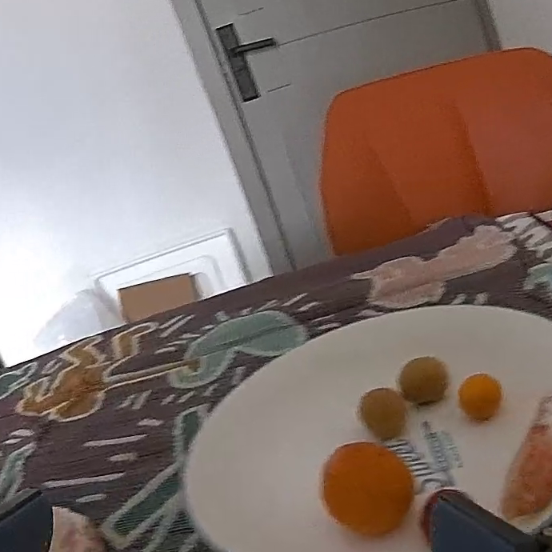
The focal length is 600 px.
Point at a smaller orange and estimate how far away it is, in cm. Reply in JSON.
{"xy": [480, 392], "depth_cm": 28.3}
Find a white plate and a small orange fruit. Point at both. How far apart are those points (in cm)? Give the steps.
White plate: pixel (253, 472), depth ~ 29.9 cm
Small orange fruit: pixel (369, 490), depth ~ 24.0 cm
Difference across the image ~ 4.7 cm
Depth difference = 29.9 - 24.0 = 5.9 cm
Total distance = sqrt(difference across the image**2 + depth difference**2) = sqrt(4.7**2 + 5.9**2) = 7.5 cm
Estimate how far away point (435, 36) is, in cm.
151.0
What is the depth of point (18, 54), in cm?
160.0
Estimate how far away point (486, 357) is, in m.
0.308
